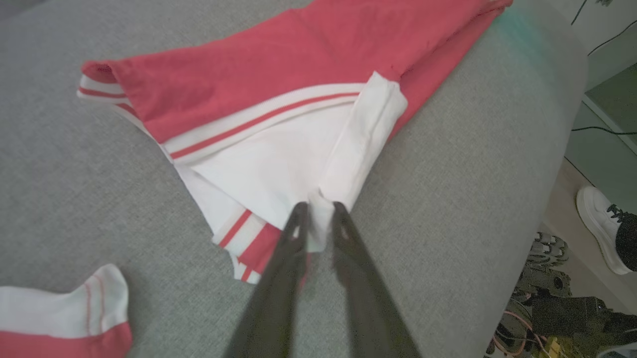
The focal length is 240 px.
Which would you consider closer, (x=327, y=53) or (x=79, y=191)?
(x=79, y=191)

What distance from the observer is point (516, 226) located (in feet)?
0.76

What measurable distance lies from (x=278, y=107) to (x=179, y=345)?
6.22 inches

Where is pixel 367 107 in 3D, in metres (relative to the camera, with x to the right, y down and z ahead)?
(0.033, -0.058, 0.168)

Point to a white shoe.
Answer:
(604, 229)

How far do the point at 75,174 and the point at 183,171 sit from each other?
6.7 centimetres

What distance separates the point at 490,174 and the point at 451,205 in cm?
6.3

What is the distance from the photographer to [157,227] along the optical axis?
0.479 feet

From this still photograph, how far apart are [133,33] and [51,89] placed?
0.238ft

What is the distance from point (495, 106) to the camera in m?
0.26

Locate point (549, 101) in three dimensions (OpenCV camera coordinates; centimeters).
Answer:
(29.1, -11.4, 29.5)

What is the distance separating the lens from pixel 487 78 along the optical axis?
0.26 meters

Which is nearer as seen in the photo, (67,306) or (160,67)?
(67,306)

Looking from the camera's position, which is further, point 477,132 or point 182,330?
point 477,132

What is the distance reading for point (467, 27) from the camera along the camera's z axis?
263 millimetres

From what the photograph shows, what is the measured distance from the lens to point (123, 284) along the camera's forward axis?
13.3 centimetres

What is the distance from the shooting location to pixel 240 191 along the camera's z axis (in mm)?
147

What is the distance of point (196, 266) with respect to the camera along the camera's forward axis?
145mm
